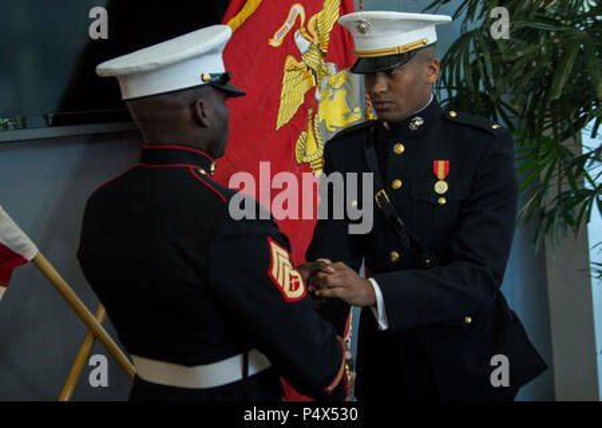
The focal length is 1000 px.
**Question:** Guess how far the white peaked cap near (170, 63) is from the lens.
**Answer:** 1.98 m

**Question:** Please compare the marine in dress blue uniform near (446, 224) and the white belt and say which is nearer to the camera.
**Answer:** The white belt

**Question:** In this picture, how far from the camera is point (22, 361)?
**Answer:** 3.15 m

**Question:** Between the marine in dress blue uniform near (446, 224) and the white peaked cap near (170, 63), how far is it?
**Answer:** 0.80 m

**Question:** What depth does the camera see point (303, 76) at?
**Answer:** 3.24 m

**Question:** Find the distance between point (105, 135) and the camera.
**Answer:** 3.28 m

